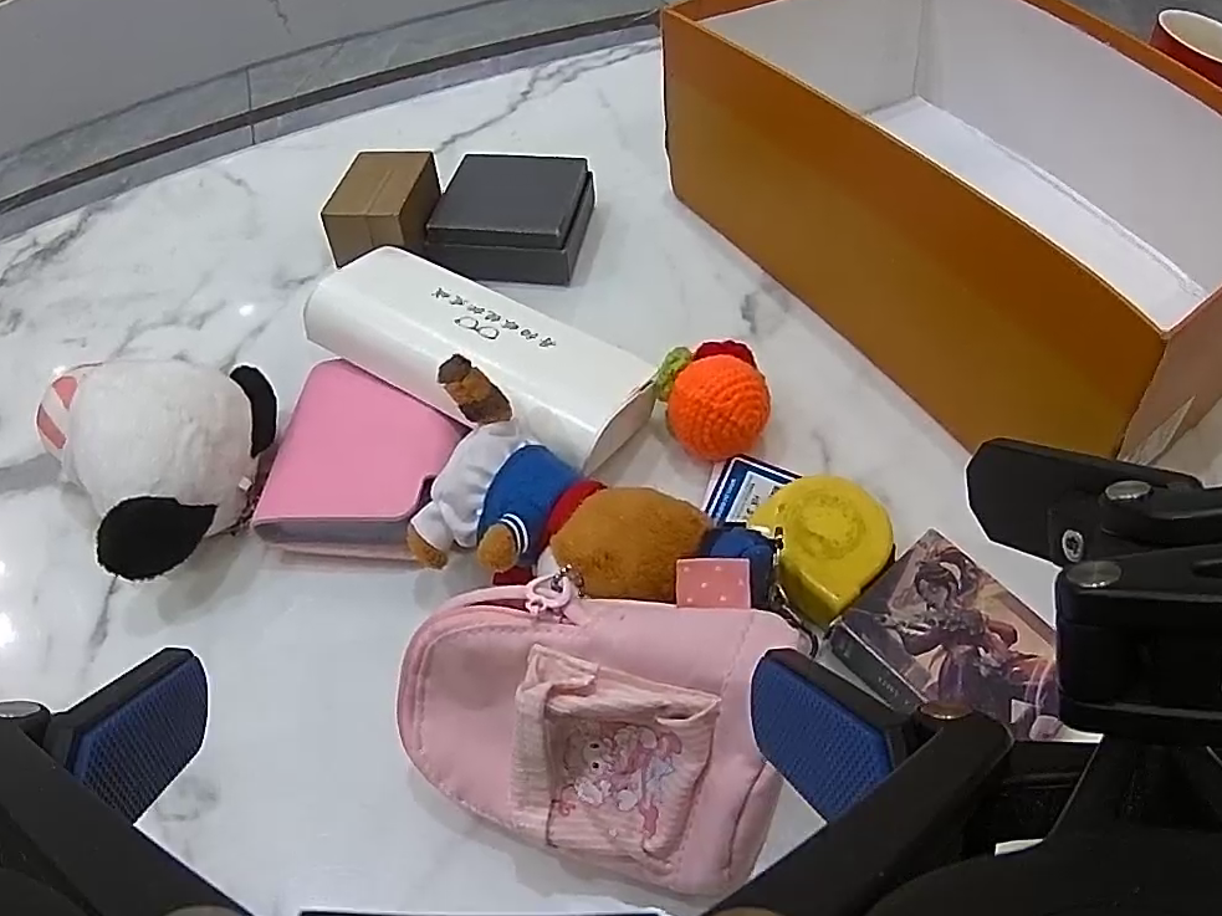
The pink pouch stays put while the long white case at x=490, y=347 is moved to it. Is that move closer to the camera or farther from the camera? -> closer
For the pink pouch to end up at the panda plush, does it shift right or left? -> left
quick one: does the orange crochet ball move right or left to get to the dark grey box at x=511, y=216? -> left
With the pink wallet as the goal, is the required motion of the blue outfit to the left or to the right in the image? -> left
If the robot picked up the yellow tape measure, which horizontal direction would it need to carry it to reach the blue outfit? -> left
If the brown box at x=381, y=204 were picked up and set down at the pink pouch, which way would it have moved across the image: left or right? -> right
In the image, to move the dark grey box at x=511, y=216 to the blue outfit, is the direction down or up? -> down
